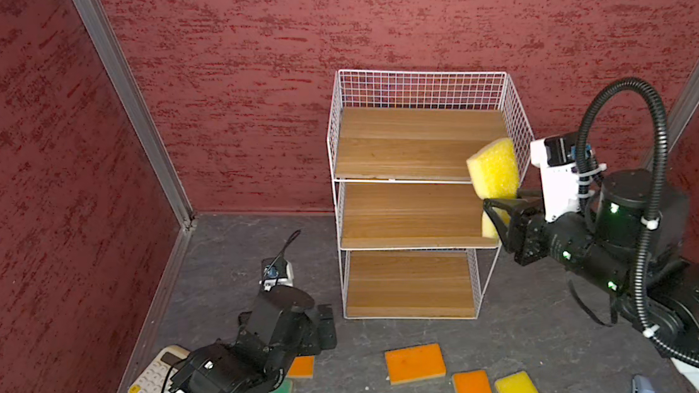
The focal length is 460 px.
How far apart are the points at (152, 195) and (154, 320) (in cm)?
30.8
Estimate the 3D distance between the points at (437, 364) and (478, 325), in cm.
14.9
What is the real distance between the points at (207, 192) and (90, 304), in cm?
45.4
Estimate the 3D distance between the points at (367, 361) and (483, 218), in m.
0.49
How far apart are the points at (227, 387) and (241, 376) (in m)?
0.02
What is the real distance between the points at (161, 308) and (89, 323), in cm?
22.2
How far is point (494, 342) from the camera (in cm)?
99.9
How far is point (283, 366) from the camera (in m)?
0.55
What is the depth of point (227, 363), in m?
0.50
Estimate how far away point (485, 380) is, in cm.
93.1
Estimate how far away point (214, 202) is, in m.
1.26
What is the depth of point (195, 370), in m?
0.49
